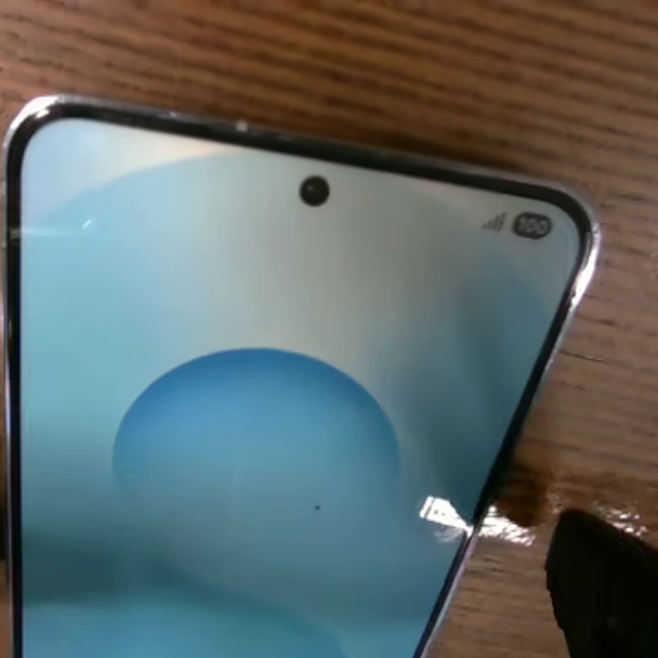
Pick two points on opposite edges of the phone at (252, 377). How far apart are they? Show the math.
True size ≈ 7.4 cm
Edge pixels: (6, 377), (541, 377)
Size in the image = 541 - 6 = 535 px
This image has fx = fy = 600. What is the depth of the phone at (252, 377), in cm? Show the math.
Depth = focal length · true size / size in the image = 600 · 7.4 / 535 = 8.3 cm
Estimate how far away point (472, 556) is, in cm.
10.4
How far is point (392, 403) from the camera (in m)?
0.08
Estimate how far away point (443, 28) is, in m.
0.07
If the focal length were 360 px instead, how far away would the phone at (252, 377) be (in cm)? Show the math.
Depth = focal length · true size / size in the image = 360 · 7.4 / 535 = 5.0 cm
